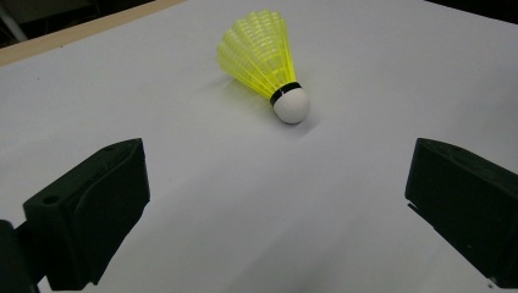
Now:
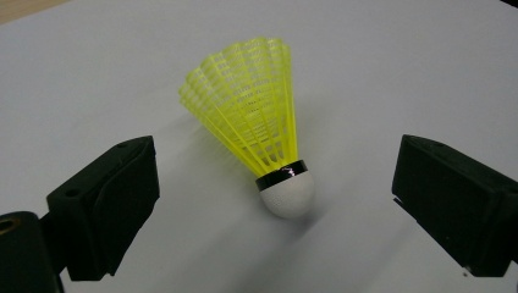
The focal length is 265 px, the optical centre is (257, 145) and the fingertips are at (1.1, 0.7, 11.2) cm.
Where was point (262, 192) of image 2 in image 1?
[274, 106]
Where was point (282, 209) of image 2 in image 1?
[286, 113]
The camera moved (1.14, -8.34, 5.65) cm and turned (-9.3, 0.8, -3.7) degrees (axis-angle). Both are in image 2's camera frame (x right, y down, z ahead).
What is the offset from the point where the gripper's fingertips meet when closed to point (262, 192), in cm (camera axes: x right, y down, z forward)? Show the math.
Match in image 1: (274, 106)
Lens distortion: small
Without the rotation = (274, 106) rotated by (9.3, -0.8, 3.7) degrees = (275, 62)
Shift in y = 62 − 192 = -130 px
Pixels from centre = 62 − 145 = -83 px
Depth = (focal length × move down − pixels from centre × move ahead) ÷ shift = (265 × (-8.34) − (-83) × 5.65) ÷ (-130) = (-2210.1 − (-468.95)) ÷ (-130) = -1741.15 ÷ (-130) = 13.4 cm
Right of the camera = (x − centre x) × depth ÷ focal length = (262 − 257) × 13.4 ÷ 265 = 0.3 cm
Down from the camera = (y − centre y) × depth ÷ focal length = (192 − 145) × 13.4 ÷ 265 = 2.4 cm
From the fingertips = (right, down, depth) − fingertips = (0.3, 2.4, 13.4) − (1.1, 0.7, 11.2) = (-0.8, 1.7, 2.2) cm
Between the fingers? no
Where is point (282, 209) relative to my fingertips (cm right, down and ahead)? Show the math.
Match in image 1: (286, 113)
Lens distortion: small
Without the rotation = (286, 113) rotated by (9.3, -0.8, 3.7) degrees = (287, 70)
Shift in y = 70 − 209 = -139 px
Pixels from centre = 70 − 145 = -75 px
Depth = (focal length × move down − pixels from centre × move ahead) ÷ shift = (265 × (-8.34) − (-75) × 5.65) ÷ (-139) = (-2210.1 − (-423.75)) ÷ (-139) = -1786.35 ÷ (-139) = 12.9 cm
Right of the camera = (x − centre x) × depth ÷ focal length = (282 − 257) × 12.9 ÷ 265 = 1.2 cm
Down from the camera = (y − centre y) × depth ÷ focal length = (209 − 145) × 12.9 ÷ 265 = 3.1 cm
From the fingertips = (right, down, depth) − fingertips = (1.2, 3.1, 12.9) − (1.1, 0.7, 11.2) = (0.1, 2.4, 1.7) cm
Between the fingers? no
